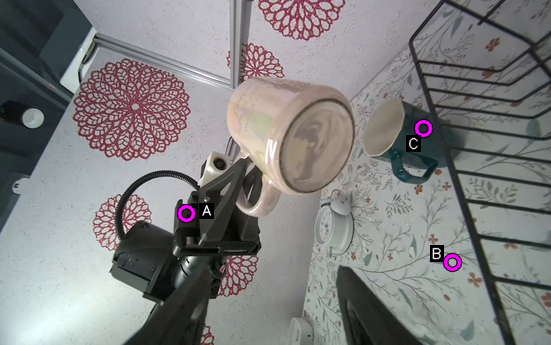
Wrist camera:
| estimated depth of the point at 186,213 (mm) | 215 |
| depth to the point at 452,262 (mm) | 252 |
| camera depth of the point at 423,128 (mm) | 255 |
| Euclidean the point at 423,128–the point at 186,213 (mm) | 315 |
